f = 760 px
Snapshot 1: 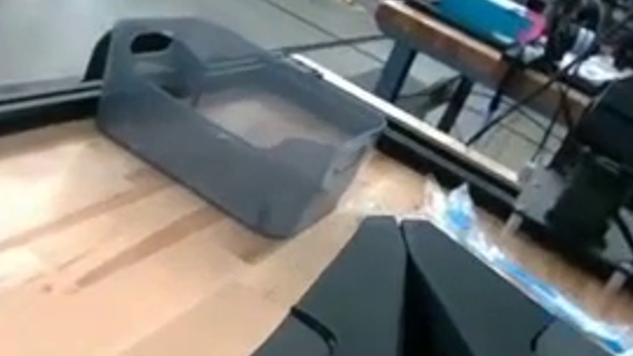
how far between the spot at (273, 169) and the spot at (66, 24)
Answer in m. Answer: 3.185
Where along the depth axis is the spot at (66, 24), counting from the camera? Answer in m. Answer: 3.425
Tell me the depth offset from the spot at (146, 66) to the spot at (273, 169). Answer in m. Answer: -0.081
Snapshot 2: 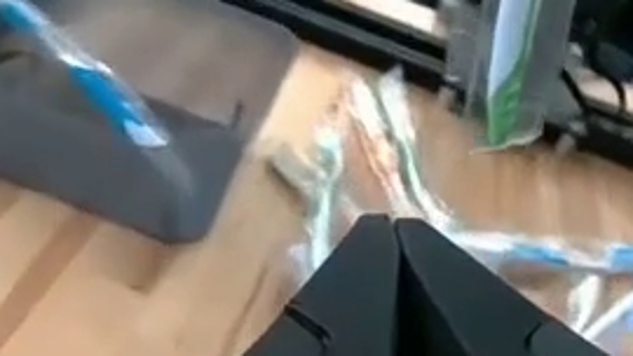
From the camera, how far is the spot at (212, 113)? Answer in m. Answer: 0.512
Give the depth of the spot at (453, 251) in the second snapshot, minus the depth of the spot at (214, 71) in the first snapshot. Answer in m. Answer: -0.575
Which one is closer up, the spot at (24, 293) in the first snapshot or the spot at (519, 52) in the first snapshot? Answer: spot at (24, 293) in the first snapshot
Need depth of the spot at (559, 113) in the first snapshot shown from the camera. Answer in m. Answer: 1.805
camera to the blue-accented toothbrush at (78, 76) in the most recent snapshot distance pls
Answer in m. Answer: 0.452
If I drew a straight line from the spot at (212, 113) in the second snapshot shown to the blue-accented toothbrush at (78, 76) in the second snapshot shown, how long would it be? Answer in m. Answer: 0.095
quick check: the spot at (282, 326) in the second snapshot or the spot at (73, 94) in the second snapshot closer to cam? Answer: spot at (282, 326) in the second snapshot
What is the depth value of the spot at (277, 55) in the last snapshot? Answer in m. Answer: 0.467
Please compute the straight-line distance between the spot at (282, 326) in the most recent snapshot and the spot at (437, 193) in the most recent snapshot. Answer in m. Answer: 0.462
